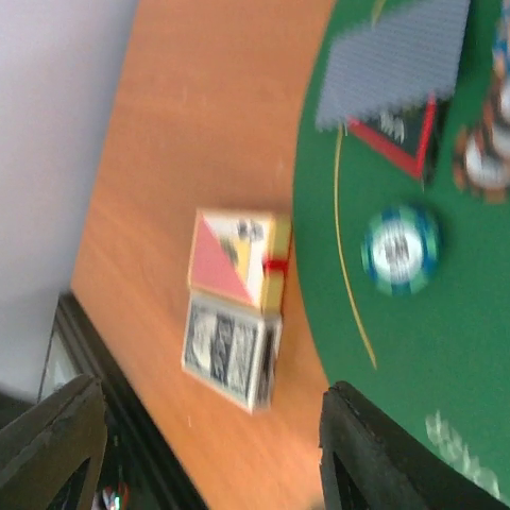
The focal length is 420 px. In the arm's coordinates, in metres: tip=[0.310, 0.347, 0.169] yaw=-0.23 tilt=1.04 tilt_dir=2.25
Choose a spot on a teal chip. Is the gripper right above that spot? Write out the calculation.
Teal chip: at (398, 250)
Where the gripper would land: (493, 354)
Error right in the picture ≈ -0.034 m
Error up in the picture ≈ 0.050 m
Picture right, in the arm's axes = (cos(yaw), sin(yaw)) = (cos(-0.23), sin(-0.23)) = (0.974, -0.228)
Picture up, in the arm's axes = (-sin(yaw), cos(yaw)) = (0.228, 0.974)
Move = error right × picture right + error up × picture up = -0.034 × (0.974, -0.228) + 0.050 × (0.228, 0.974) = (-0.022, 0.056) m
Target = tip + move = (0.310, 0.347) + (-0.022, 0.056) = (0.288, 0.403) m
Length of the move = √((-0.022)² + 0.056²) = 0.060 m
Lined up (within 0.02 m)? 0.060 ≥ 0.02, so no
